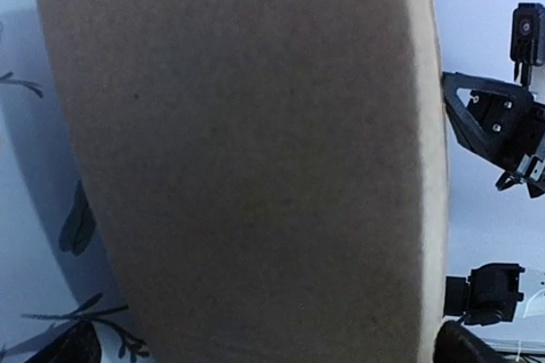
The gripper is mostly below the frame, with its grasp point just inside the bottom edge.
Along the hand's own axes, what displacement gets it to the cardboard located at (x=239, y=26) (m)?

0.004m left, 0.080m up, 0.008m back

